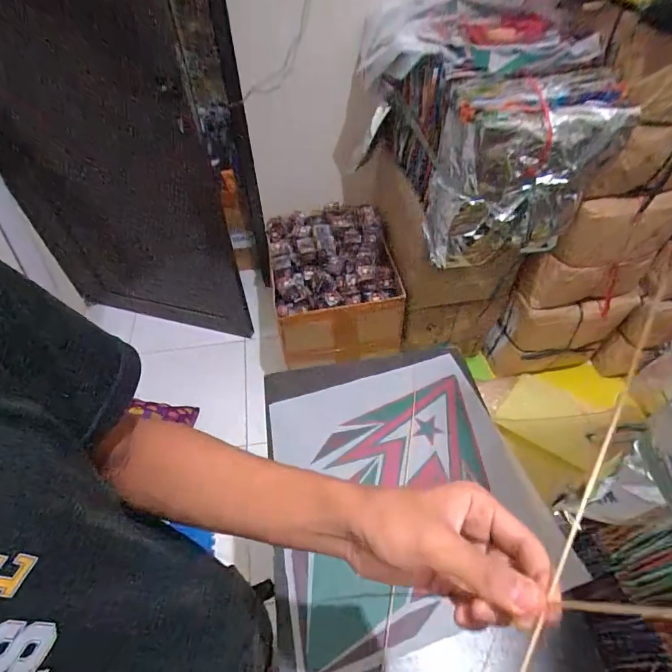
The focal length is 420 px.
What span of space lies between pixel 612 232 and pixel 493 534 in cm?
122.5

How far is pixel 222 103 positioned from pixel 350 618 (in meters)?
1.607

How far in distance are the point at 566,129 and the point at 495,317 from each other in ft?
2.515

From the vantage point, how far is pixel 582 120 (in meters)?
0.878

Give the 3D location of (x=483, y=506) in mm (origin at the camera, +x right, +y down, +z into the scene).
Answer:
(99, 114, 278)

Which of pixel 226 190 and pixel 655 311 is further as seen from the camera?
pixel 226 190

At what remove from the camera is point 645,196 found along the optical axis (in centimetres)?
113.4

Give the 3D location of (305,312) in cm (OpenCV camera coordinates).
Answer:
(-10.1, -7.7, 137.4)

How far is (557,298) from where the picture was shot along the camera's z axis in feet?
4.530

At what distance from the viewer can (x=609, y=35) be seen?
958mm

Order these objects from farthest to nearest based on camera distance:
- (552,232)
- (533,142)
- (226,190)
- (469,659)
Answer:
(226,190)
(552,232)
(533,142)
(469,659)

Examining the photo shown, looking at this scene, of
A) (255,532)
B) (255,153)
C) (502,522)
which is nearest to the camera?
(502,522)

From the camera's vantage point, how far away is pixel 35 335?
531 millimetres

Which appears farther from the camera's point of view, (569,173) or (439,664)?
(569,173)

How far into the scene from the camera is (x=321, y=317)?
1388mm

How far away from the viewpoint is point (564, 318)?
4.768 ft

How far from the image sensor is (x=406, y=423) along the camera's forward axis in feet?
2.410

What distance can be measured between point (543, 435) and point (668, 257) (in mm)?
709

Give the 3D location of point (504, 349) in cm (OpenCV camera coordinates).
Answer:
(66.3, 5.3, 162.9)

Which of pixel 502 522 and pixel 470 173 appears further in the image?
pixel 470 173

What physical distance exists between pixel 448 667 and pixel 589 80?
1.109 metres

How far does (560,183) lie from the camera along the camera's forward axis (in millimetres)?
950

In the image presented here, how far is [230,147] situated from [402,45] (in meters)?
0.771
